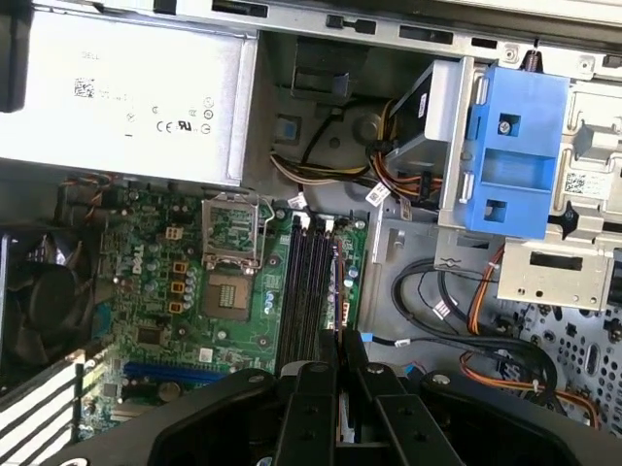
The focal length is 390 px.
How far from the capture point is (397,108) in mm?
280

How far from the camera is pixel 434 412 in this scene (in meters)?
0.10

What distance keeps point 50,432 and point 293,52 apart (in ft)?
1.18

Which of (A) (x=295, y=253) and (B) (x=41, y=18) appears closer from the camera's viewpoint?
(B) (x=41, y=18)

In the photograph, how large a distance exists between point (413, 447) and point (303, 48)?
186 millimetres

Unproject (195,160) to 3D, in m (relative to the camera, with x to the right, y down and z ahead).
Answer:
(-0.061, -0.040, 0.201)

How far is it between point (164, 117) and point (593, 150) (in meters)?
0.22

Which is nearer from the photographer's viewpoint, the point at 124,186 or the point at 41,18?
the point at 41,18

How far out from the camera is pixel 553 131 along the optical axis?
0.628ft

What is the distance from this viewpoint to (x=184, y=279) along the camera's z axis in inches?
13.76

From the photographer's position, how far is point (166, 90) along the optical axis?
0.650 feet

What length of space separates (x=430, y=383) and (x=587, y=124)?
17.8 centimetres

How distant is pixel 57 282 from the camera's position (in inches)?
9.99

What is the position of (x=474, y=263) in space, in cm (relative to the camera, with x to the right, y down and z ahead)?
(13.1, 2.1, 30.9)

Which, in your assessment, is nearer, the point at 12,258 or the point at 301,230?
the point at 12,258

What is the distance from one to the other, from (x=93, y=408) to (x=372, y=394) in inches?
14.20

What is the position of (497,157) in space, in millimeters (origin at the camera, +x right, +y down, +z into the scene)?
(96, -41, 198)

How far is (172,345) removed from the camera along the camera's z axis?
35.5 centimetres

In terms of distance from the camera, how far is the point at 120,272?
34.9 cm

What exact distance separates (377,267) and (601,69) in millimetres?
224

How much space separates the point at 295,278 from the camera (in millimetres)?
346
